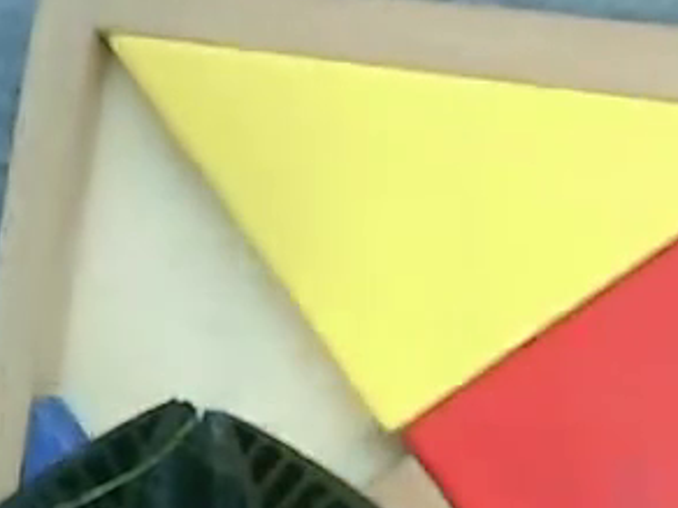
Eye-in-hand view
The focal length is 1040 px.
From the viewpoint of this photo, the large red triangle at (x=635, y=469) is 13.8 cm away.
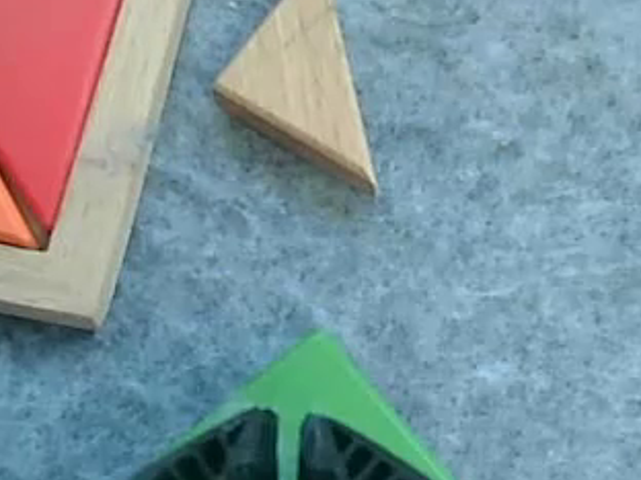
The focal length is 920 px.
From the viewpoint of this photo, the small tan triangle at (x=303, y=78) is 16.1 cm away.
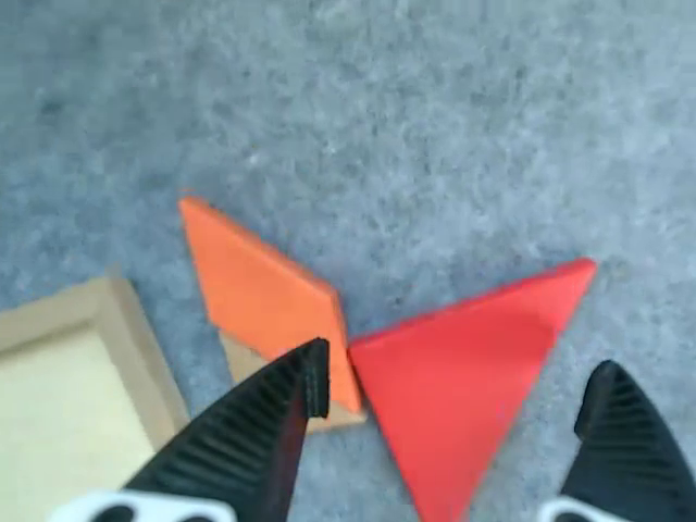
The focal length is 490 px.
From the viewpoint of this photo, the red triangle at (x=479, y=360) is 13.5 cm away.
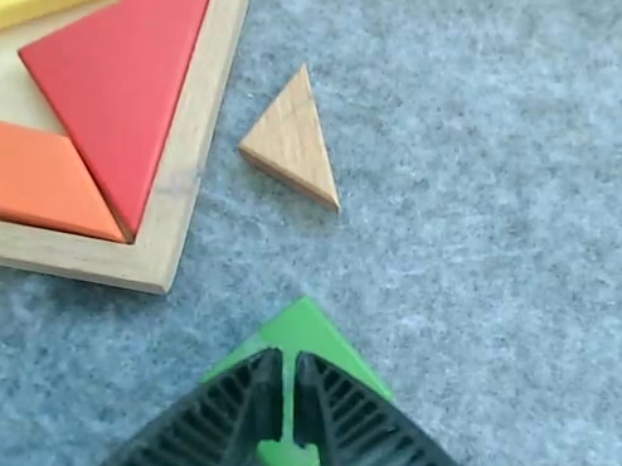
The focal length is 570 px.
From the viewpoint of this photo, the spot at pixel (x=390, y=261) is 16.1 cm away.
